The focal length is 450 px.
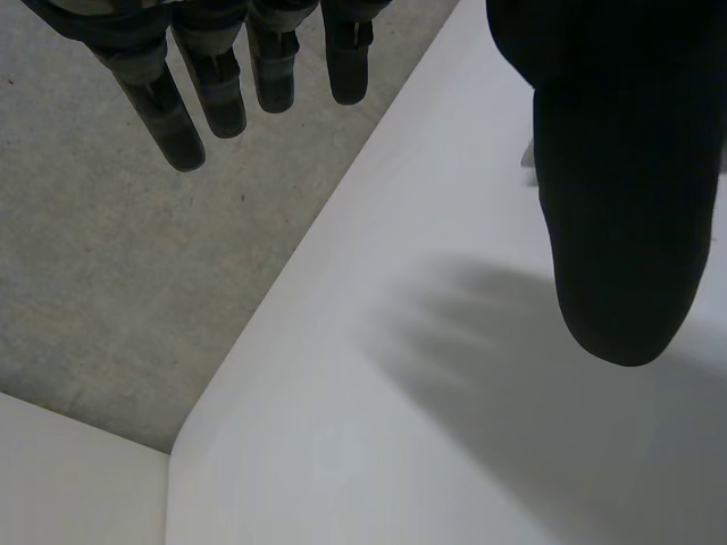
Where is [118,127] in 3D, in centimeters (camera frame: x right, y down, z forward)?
(-29.9, -18.1, 53.7)

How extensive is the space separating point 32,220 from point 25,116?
11.8 cm

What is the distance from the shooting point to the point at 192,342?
24.23 inches

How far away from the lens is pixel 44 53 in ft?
1.638

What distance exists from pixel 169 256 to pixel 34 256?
150 millimetres

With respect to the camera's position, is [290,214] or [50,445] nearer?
[50,445]

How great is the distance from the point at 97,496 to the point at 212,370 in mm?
204

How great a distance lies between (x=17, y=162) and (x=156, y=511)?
427 millimetres

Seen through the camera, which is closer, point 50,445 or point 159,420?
point 50,445

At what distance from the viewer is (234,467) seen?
1.319 feet

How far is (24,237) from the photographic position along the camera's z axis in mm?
523

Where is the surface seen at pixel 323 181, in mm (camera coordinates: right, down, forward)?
(-59, -137, 641)

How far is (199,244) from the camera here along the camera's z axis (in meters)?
0.595

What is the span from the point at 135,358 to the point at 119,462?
13.0 cm

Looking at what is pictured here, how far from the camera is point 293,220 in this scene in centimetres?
63.6

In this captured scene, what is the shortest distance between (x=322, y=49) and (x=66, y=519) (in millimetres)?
613

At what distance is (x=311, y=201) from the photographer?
25.19 inches

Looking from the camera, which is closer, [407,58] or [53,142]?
[53,142]

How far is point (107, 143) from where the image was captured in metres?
0.536

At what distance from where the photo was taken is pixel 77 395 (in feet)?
1.882

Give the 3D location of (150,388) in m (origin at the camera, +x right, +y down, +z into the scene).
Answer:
(-0.292, 0.154, 0.606)
